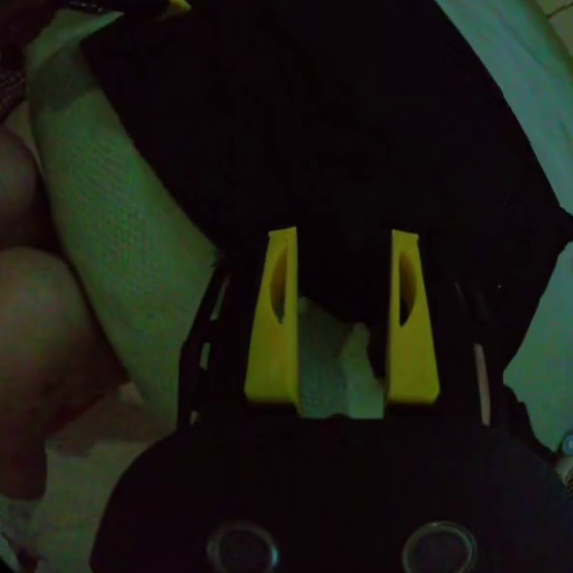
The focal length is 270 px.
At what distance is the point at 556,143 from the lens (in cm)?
38.4

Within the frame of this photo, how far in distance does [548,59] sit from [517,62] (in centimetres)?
41.3

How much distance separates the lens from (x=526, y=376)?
1.140 ft

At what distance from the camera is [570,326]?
0.390m

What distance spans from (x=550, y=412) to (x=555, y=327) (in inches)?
8.23

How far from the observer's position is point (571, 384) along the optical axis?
1.327 feet

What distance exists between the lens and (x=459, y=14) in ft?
0.986

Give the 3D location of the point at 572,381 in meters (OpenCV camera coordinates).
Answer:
(0.675, 0.282, 0.405)

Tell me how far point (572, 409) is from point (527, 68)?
95.9 cm

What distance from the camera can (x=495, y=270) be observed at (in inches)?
12.02

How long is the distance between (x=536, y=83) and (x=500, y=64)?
0.692ft

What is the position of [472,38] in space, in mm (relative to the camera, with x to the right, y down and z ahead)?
(357, -508, 308)

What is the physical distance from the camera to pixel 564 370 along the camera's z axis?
0.389 meters

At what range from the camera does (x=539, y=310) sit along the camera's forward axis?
1.156 ft

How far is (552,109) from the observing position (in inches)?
15.34

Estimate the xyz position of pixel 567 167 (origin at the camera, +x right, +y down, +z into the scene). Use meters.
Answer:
(0.717, -0.287, 0.397)
